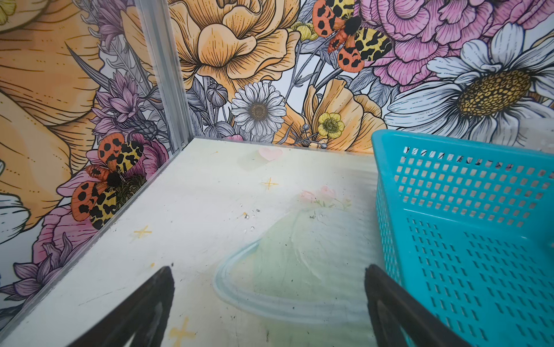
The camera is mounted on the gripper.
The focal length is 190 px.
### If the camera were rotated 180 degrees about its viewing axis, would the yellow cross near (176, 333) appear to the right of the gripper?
yes

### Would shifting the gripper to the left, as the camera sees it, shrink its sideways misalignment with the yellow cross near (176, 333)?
yes

